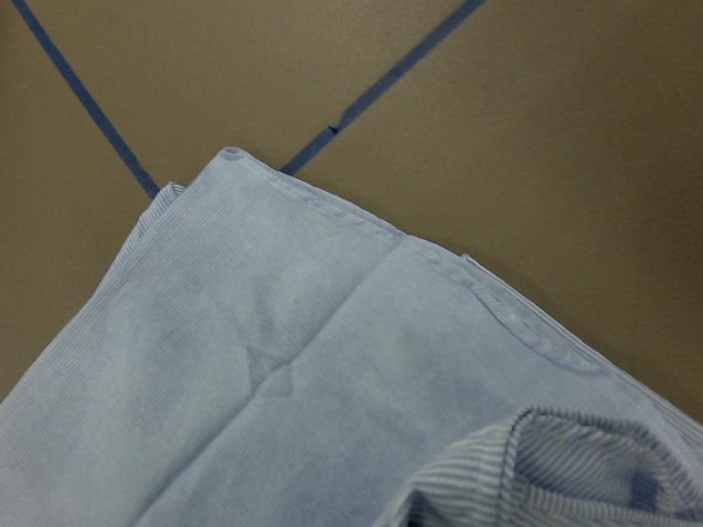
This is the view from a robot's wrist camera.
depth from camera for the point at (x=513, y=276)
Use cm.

32.6 centimeters

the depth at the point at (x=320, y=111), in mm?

379 millimeters

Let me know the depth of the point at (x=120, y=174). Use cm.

41.4 centimeters

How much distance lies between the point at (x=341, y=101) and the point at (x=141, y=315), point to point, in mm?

200 millimeters

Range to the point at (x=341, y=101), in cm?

37.6 centimeters

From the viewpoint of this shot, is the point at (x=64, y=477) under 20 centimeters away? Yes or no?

No

